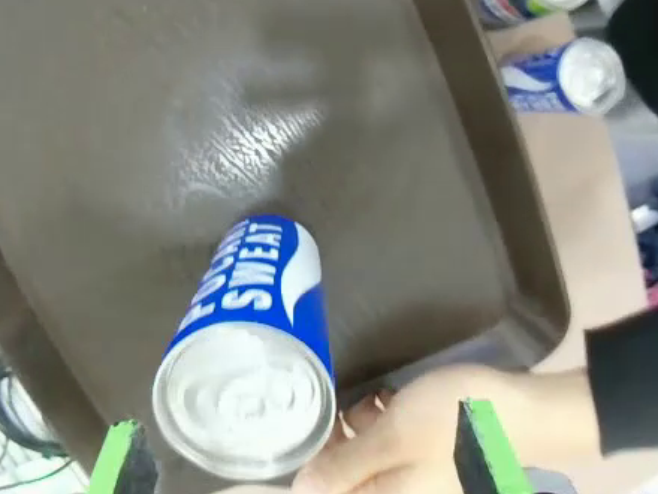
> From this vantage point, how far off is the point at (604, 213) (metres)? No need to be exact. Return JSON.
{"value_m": 0.48}
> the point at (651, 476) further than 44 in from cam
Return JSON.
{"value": false}
